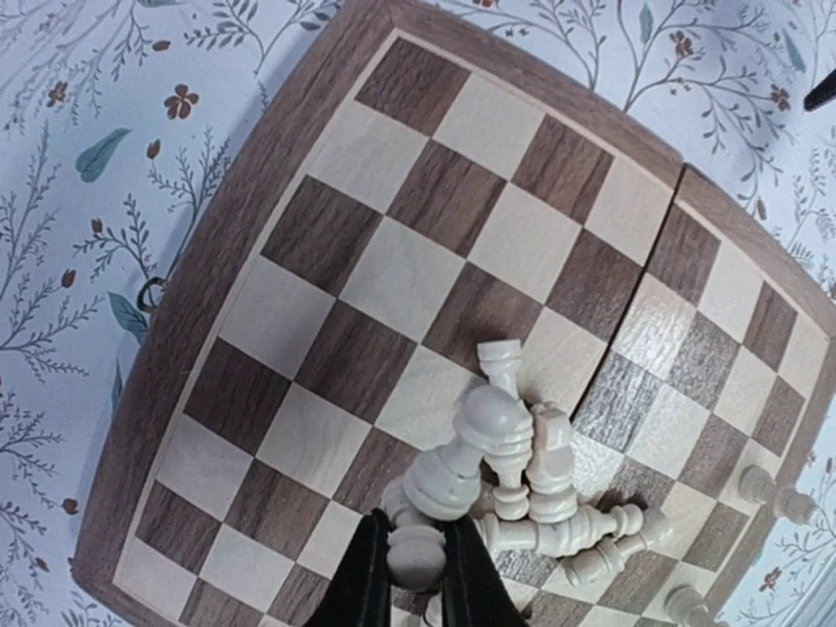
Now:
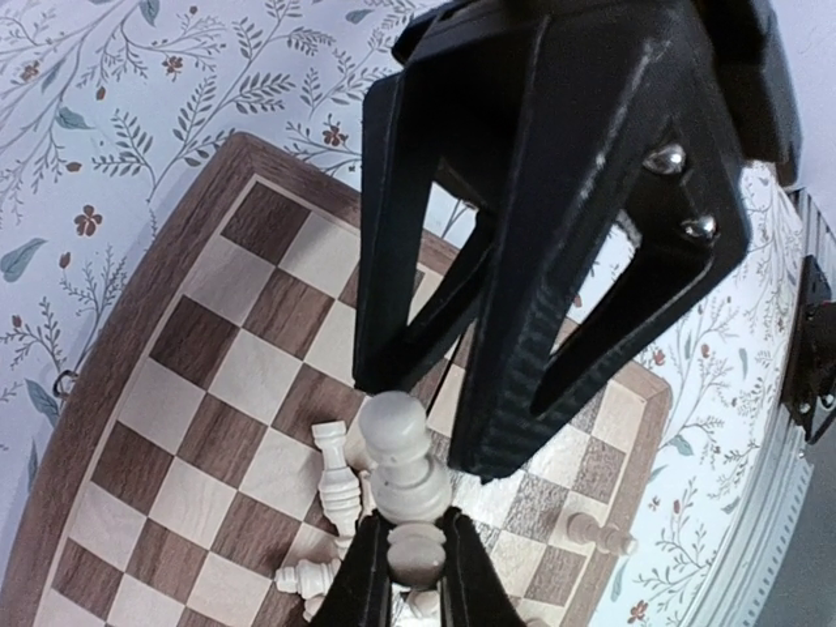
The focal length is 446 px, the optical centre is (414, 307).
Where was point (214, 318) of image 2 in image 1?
[349, 203]
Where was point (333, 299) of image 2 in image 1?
[505, 181]
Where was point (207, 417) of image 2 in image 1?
[336, 332]
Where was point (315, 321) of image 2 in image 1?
[482, 208]
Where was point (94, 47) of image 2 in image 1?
out of view
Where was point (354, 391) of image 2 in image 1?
[531, 300]
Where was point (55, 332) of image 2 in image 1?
[143, 234]
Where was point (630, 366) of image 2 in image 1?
[819, 295]
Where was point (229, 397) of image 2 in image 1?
[367, 306]
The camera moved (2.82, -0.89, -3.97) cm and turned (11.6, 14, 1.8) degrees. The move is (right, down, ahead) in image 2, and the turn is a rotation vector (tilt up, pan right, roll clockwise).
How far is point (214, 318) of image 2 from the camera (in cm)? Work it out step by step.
In image 1: (349, 203)
Lens distortion: too large to triangulate
Depth ~ 17.4 cm
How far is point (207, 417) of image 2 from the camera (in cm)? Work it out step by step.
In image 1: (336, 332)
Lens distortion: too large to triangulate
Depth ~ 16.5 cm
